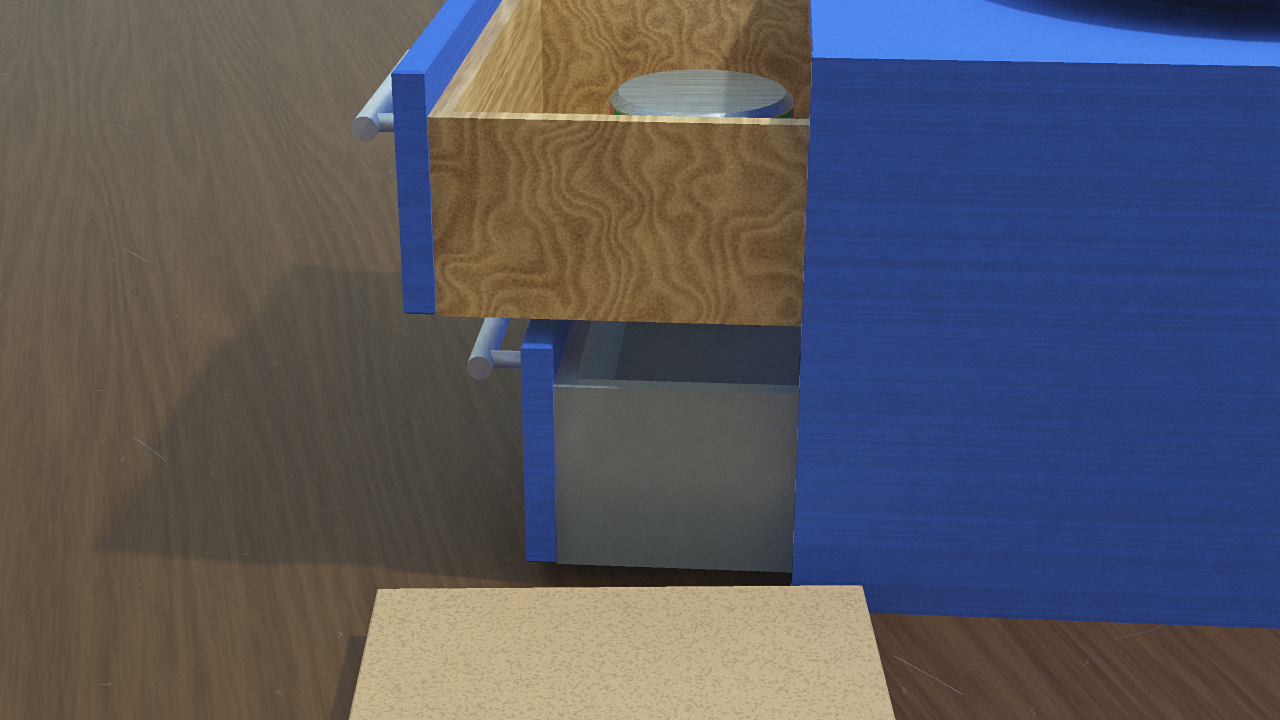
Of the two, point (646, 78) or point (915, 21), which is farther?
point (646, 78)

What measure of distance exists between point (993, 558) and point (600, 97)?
0.348 meters

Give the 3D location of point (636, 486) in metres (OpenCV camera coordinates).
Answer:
(-0.001, 0.049, 0.724)

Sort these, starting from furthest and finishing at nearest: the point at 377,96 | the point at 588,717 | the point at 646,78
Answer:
1. the point at 646,78
2. the point at 377,96
3. the point at 588,717

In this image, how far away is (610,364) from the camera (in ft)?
2.869

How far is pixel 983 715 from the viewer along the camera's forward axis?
2.161ft

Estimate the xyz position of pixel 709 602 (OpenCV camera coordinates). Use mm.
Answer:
(26, 90, 687)

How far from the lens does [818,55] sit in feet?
2.099

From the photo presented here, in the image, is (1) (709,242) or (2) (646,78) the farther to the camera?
(2) (646,78)

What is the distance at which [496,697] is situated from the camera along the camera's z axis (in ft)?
2.068

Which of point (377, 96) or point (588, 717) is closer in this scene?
point (588, 717)

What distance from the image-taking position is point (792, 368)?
91.1 cm

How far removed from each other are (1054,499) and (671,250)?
0.172 m

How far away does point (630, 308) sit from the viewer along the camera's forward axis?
695 millimetres

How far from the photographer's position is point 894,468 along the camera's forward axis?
697mm

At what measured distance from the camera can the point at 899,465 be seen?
696 millimetres

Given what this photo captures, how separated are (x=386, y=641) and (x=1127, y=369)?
28.5 cm

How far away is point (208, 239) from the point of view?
3.660 feet

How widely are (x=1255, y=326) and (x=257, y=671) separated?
383 mm

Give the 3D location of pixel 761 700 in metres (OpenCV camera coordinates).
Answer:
(0.041, 0.115, 0.629)

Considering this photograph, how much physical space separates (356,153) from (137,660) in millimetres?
637

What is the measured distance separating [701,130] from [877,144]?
6.4 centimetres

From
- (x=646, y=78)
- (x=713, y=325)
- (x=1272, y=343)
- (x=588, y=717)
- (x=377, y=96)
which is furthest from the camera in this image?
(x=713, y=325)
